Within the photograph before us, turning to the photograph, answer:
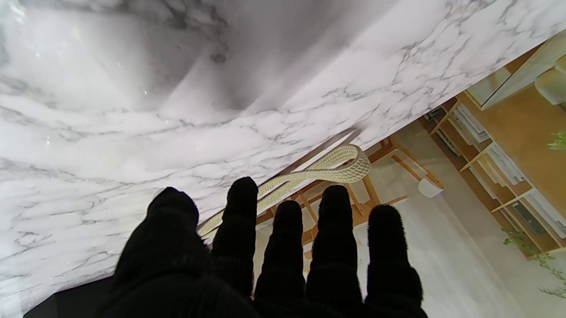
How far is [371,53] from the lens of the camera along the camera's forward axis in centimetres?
17.5

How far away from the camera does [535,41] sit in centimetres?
31.8

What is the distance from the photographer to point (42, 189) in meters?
0.148

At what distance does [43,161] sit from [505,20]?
377 mm

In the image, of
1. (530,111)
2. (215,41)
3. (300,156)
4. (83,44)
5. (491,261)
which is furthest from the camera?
(530,111)

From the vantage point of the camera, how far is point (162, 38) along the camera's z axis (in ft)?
0.319

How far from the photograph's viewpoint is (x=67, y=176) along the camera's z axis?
0.481 ft

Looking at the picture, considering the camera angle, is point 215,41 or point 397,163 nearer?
point 215,41

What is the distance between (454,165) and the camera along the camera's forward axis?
591 mm

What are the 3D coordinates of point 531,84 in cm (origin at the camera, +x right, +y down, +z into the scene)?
(61.7, -20.7, 57.6)

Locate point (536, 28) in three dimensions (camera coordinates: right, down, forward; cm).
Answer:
(30.4, -16.5, 27.6)

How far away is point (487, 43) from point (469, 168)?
42.7cm

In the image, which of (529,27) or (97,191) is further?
(529,27)

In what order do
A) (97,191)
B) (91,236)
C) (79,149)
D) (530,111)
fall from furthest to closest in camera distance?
(530,111) → (91,236) → (97,191) → (79,149)

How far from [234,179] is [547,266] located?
0.671 m

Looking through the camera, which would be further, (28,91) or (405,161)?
(405,161)

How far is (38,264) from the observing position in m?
0.252

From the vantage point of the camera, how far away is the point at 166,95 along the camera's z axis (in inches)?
4.93

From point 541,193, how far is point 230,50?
0.737 meters

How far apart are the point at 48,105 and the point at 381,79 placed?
23.2 centimetres

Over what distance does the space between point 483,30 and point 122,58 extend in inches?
11.63

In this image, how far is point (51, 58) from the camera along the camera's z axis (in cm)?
8.5

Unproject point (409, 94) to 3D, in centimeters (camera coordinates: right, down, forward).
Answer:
(15.8, -8.9, 29.0)
